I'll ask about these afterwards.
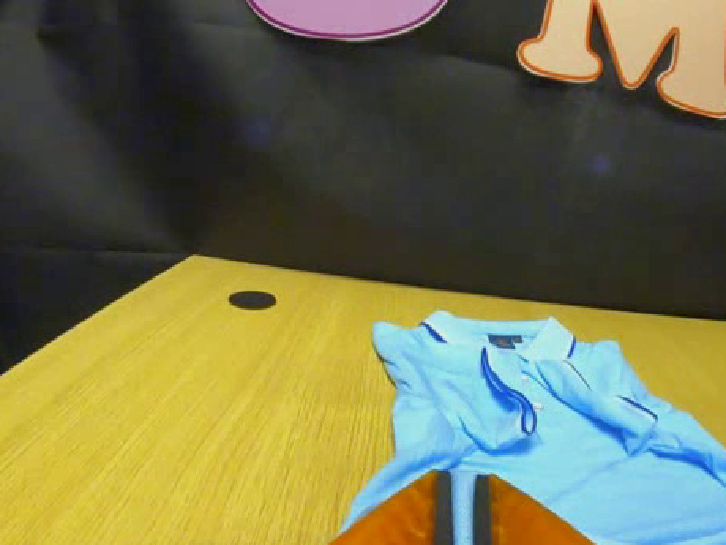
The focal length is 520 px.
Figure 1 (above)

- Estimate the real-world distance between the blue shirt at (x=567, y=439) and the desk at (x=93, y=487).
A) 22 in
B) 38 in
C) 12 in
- C
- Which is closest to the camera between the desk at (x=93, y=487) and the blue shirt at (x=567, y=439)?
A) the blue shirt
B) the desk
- B
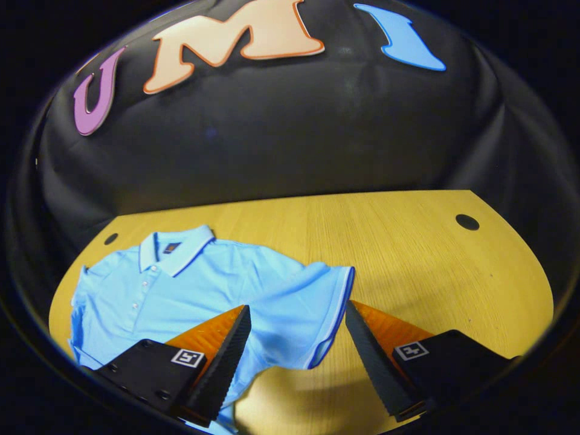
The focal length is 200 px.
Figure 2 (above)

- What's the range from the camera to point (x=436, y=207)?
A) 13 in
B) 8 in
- A
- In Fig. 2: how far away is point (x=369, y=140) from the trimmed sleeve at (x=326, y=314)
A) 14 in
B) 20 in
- A
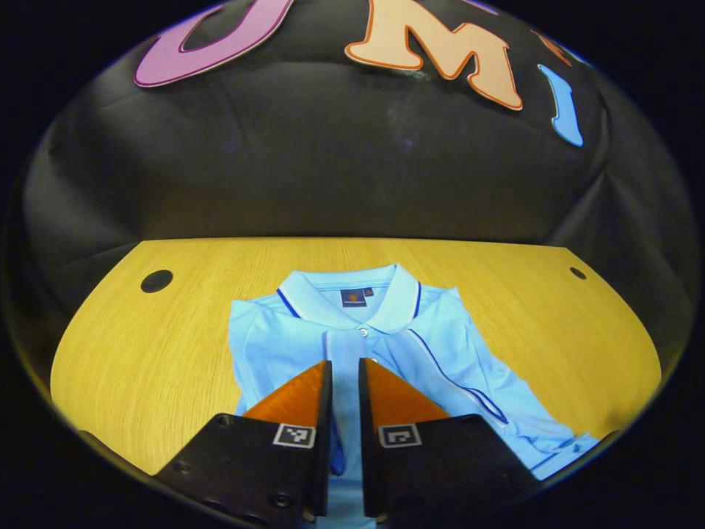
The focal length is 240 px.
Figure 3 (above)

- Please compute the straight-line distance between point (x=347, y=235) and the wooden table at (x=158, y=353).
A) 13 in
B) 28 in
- A
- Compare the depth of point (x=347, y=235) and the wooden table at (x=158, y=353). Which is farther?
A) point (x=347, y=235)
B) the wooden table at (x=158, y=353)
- A
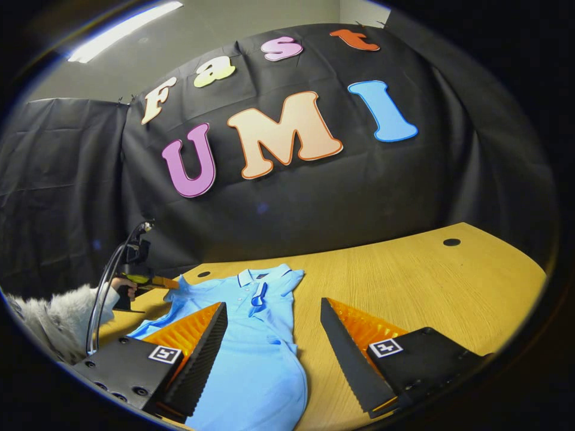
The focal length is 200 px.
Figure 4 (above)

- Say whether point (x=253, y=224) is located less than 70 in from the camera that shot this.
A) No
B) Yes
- B
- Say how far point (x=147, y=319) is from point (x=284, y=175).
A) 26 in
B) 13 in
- A
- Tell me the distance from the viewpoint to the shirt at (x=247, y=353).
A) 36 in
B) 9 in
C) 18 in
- B
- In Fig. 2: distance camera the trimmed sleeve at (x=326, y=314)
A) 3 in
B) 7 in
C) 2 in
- B
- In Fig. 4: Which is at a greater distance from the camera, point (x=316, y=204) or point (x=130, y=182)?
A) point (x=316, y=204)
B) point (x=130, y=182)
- B
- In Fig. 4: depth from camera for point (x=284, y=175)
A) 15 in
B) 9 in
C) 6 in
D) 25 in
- D
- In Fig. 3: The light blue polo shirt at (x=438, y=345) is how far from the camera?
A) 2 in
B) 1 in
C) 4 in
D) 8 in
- D
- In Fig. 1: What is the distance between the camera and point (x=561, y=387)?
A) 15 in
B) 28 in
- A
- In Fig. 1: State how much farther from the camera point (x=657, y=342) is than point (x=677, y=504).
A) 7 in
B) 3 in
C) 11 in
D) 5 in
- C
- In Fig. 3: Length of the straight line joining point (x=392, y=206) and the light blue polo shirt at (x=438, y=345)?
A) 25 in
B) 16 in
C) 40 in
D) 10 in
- D
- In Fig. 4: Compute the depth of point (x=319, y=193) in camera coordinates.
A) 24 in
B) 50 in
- A
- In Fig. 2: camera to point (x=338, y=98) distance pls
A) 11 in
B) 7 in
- A
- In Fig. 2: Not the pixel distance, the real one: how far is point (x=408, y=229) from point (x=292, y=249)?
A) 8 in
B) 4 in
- A
